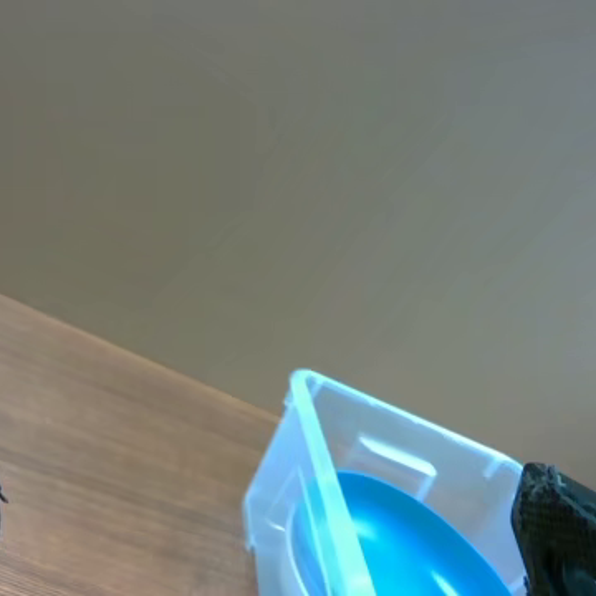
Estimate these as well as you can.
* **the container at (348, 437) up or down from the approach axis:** down
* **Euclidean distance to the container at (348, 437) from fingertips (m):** 0.423
